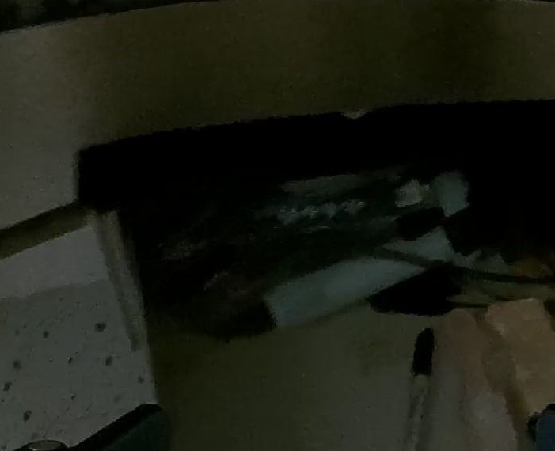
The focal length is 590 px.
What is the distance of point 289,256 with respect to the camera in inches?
18.89

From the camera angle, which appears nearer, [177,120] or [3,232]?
[177,120]

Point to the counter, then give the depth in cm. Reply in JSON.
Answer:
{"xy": [229, 69], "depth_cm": 25.8}

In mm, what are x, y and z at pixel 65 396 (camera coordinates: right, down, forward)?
(-356, 273, 893)

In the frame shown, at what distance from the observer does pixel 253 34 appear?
24.8cm

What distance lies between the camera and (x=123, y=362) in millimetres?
942

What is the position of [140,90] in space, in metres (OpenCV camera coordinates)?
(-0.062, -0.061, 0.254)

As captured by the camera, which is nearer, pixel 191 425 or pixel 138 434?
pixel 138 434

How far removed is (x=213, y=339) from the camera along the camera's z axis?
19.17 inches

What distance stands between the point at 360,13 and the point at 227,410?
31.5cm

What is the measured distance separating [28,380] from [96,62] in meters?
0.825

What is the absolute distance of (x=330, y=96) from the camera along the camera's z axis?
282 millimetres

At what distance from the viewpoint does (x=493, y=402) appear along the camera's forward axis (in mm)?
430

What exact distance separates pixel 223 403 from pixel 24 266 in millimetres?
694

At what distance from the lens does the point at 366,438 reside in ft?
1.395

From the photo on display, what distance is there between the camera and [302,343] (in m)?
0.486

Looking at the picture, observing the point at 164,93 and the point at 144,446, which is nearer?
the point at 144,446
